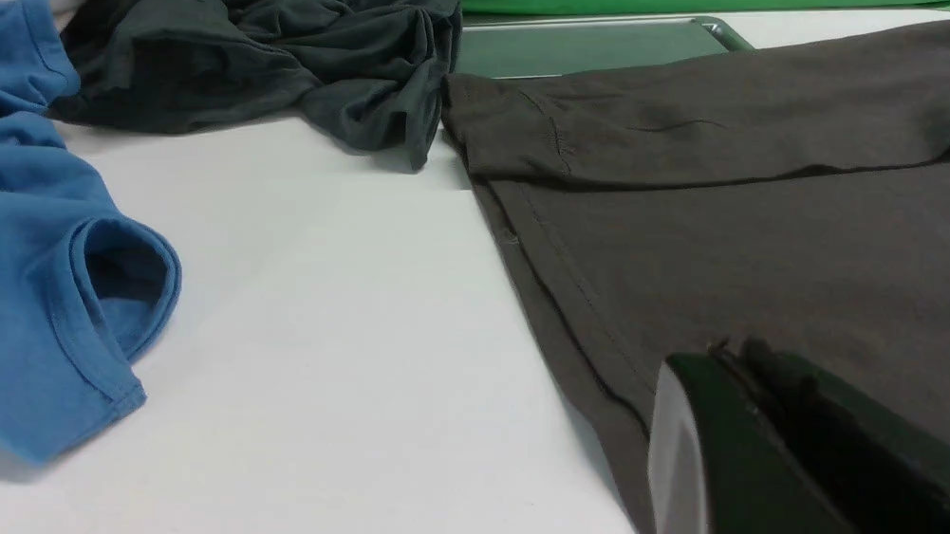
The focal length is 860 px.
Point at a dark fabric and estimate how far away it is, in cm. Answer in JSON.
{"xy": [218, 44], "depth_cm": 48.0}
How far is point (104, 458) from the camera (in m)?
0.300
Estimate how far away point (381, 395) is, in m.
0.326
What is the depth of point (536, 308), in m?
0.369
